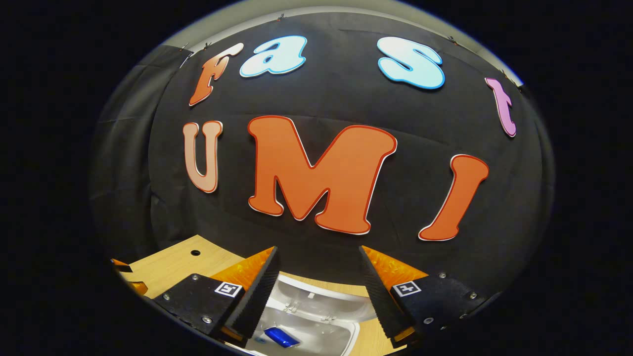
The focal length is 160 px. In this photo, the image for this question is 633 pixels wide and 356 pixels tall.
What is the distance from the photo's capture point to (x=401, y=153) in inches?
11.11

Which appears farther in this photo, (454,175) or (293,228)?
(293,228)

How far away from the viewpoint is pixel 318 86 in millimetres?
273

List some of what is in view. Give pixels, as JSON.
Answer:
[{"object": "blue pop can", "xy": [281, 337]}, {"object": "bin", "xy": [348, 338]}]

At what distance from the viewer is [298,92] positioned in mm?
288

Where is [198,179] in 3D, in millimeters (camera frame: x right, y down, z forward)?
(-416, -58, 474)

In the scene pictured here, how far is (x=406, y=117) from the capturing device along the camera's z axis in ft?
0.827

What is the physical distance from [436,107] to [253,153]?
17.30 inches

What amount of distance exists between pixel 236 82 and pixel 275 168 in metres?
0.318

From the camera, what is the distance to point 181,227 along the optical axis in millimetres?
636

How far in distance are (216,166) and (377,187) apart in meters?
0.445

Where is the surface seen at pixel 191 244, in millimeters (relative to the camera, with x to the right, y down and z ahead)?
(-636, 296, 619)

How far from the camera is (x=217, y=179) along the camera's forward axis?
0.437 m

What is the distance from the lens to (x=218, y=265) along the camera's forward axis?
0.550 m

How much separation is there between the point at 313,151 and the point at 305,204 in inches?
5.38

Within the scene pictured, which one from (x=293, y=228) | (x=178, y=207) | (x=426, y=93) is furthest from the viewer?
(x=178, y=207)

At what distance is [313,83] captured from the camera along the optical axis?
273 mm

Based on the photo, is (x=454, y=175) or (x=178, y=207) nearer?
(x=454, y=175)
